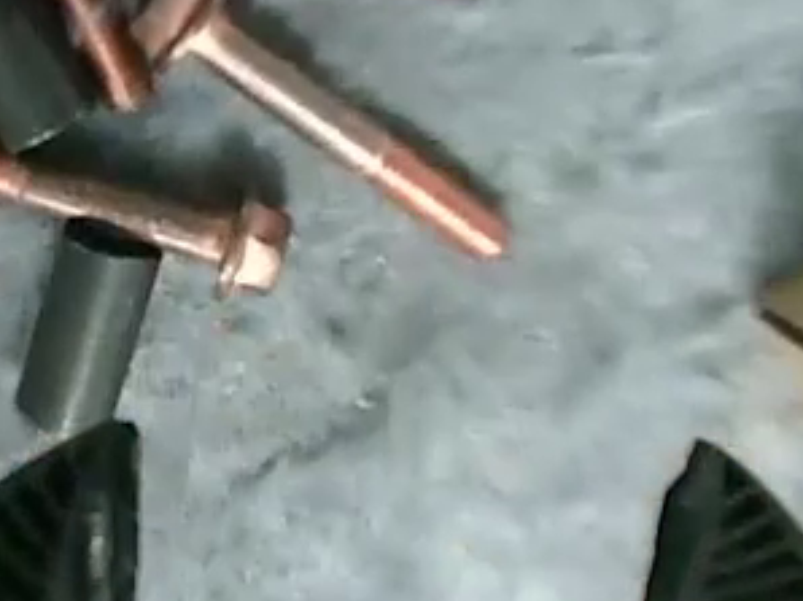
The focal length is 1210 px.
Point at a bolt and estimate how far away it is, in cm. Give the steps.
Position in the image: (189, 22)
Endpoints: (150, 3), (489, 203)
Size in the image = sqrt((489 - 150)^2 + (203 - 3)^2) = 394 px
True size ≈ 6.8 cm
Depth = focal length * true size / size in the image = 1210 * 6.8 / 394 = 20.9 cm
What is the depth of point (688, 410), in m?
0.221
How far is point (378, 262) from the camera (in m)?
0.214
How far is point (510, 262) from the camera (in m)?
0.215
